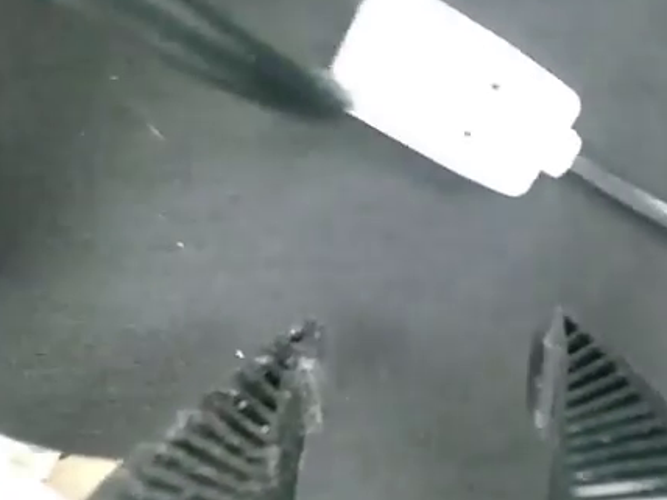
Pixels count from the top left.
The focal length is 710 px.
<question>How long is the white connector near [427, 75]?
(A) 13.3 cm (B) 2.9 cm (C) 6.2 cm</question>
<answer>(C) 6.2 cm</answer>
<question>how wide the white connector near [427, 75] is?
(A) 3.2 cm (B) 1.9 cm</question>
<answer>(A) 3.2 cm</answer>
